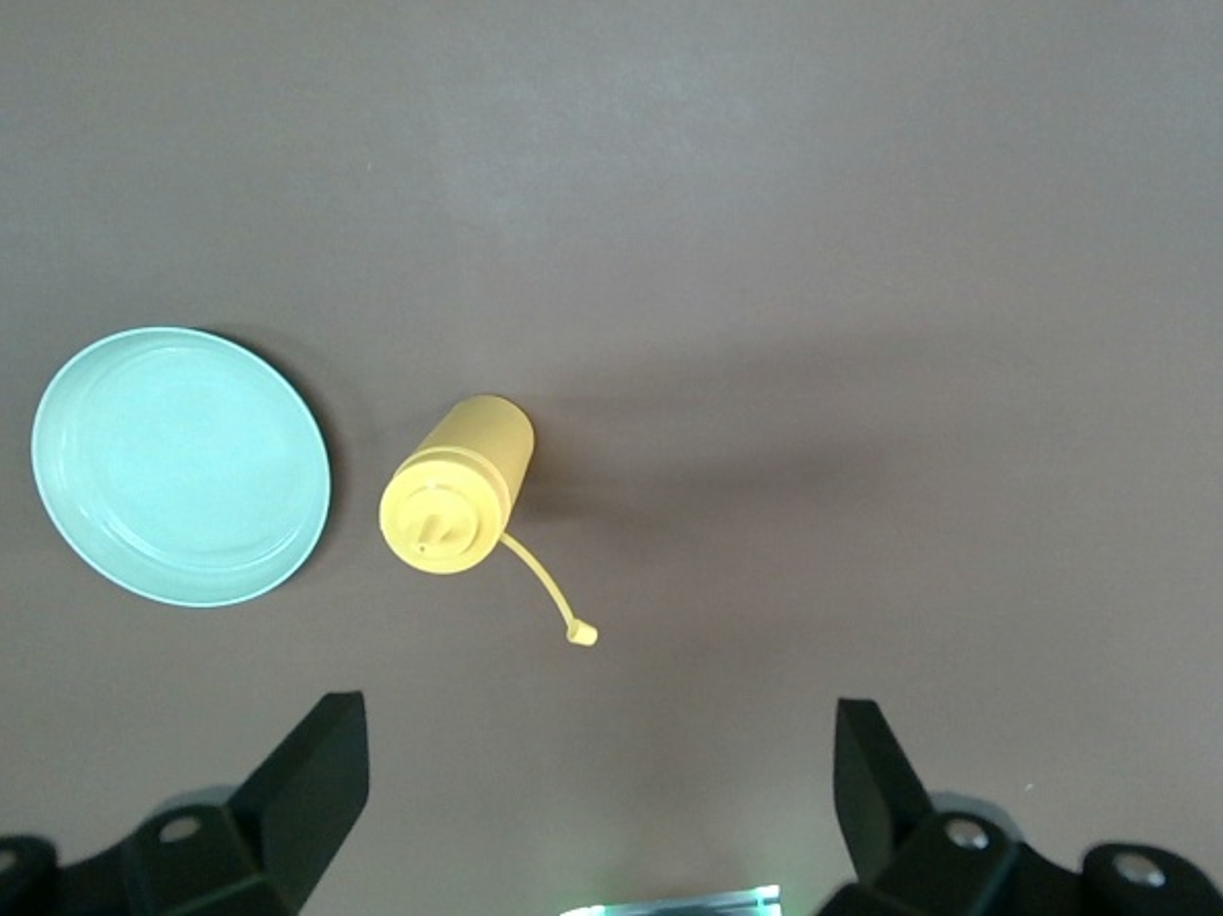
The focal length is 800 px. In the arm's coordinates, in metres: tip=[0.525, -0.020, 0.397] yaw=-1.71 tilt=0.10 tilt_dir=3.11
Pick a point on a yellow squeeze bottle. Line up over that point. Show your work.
Yellow squeeze bottle: pixel (456, 490)
Going straight down, the gripper lands at: (634, 387)
Offset right in the image ~ -0.087 m
Offset up in the image ~ -0.022 m
Image right, in the arm's axes = (cos(yaw), sin(yaw)) = (cos(-1.71), sin(-1.71)) = (-0.139, -0.990)
Image up, in the arm's axes = (-sin(yaw), cos(yaw)) = (0.990, -0.139)
Move = offset right * image right + offset up * image up = -0.087 * (-0.139, -0.990) + (-0.022) * (0.990, -0.139) = (-0.010, 0.089) m
Target = tip + move = (0.525, -0.020) + (-0.010, 0.089) = (0.515, 0.069) m
Length of the move = sqrt((-0.010)**2 + 0.089**2) = 0.090 m
Lined up to begin with (within 0.02 m)? 0.090 >= 0.02, so no
